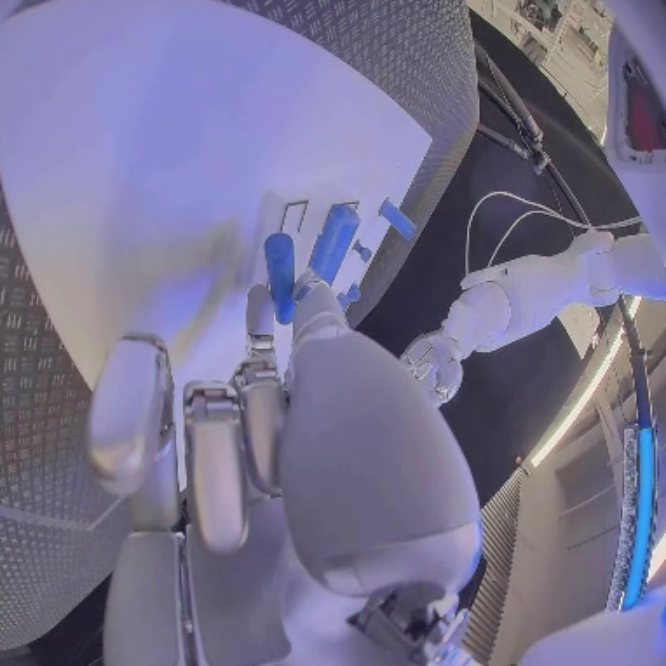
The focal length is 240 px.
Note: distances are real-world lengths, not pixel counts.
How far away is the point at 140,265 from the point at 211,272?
0.042m

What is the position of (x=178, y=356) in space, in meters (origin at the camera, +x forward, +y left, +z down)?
(0.125, 0.095, 0.011)

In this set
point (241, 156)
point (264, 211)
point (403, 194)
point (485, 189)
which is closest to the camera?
point (241, 156)

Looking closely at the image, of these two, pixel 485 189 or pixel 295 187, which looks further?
pixel 485 189

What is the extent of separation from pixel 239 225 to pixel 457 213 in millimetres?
750

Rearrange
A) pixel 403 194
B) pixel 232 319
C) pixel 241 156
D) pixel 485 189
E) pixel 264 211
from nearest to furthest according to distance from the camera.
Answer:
1. pixel 241 156
2. pixel 264 211
3. pixel 232 319
4. pixel 403 194
5. pixel 485 189

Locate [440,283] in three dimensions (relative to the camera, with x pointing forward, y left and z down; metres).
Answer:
(0.759, -0.367, -0.138)

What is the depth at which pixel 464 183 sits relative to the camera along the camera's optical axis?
61.6 cm

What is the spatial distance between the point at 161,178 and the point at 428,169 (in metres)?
0.398

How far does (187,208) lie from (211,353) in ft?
0.316

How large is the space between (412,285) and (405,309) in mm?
79

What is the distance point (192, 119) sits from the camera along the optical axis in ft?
0.200

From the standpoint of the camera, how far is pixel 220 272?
0.394 feet

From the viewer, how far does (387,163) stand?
210 mm

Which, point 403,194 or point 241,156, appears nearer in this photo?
point 241,156

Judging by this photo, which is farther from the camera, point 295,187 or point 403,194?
point 403,194

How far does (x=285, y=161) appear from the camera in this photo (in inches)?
4.37

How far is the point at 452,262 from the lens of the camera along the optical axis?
721mm

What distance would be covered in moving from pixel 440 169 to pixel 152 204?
19.75 inches

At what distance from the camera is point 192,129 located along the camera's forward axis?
2.49 inches

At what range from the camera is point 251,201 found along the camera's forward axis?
0.359ft

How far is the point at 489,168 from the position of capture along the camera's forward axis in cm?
56.7

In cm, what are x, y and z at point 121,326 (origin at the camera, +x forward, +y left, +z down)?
(7.8, 9.3, -0.4)
